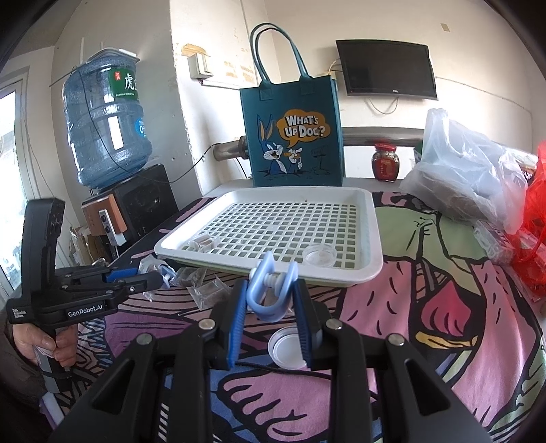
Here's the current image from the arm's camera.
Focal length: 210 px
The straight-line distance between the cartoon-printed cloth at column 427, row 341 and the spot at column 119, row 117 is 71 cm.
The straight-line distance between the spot at column 339, row 304 and the spot at column 224, row 261 is 13 cm.
The straight-line distance between the spot at column 117, row 128 and the spot at column 430, row 124 is 72 cm.
The straight-line distance between the spot at column 311, row 335 and the spot at column 379, row 100 is 169 cm.
The cartoon-printed cloth at column 427, row 341 has a depth from the camera of 13 cm.
Measured from the camera, the spot at column 311, row 335 is 7 cm away.
The image puts the spot at column 339, row 304 at a depth of 20 cm.
Between the spot at column 117, row 128 and the spot at column 224, row 261, the more distant from the lens is the spot at column 117, row 128.
